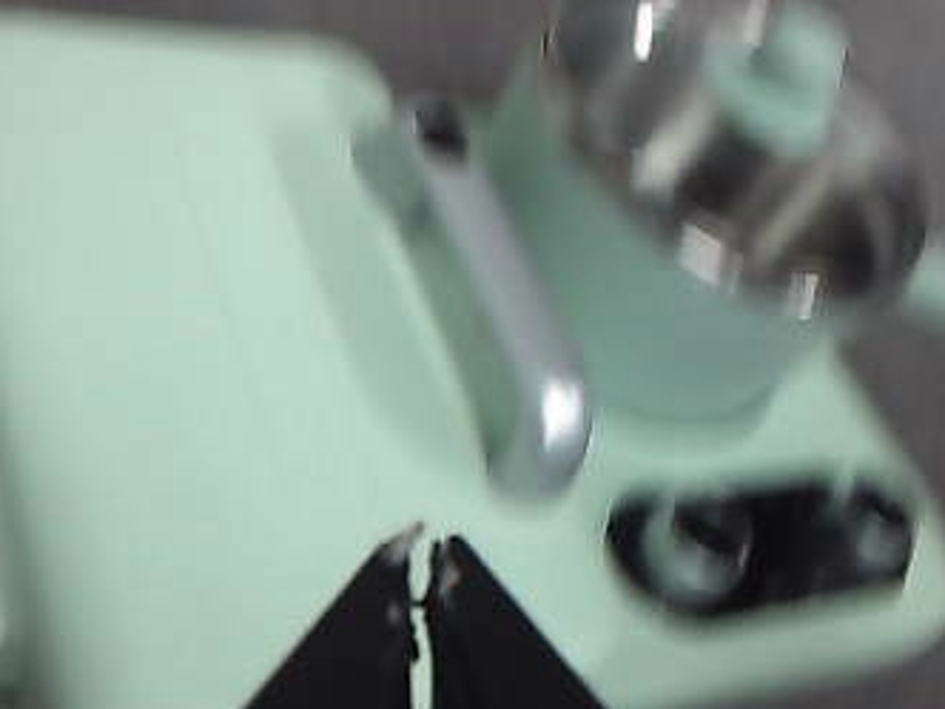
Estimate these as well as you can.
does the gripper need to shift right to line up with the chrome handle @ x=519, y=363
Yep.
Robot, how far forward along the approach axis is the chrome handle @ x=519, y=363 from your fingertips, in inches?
9.0 inches.
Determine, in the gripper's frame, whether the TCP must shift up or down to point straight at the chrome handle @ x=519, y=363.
Down.
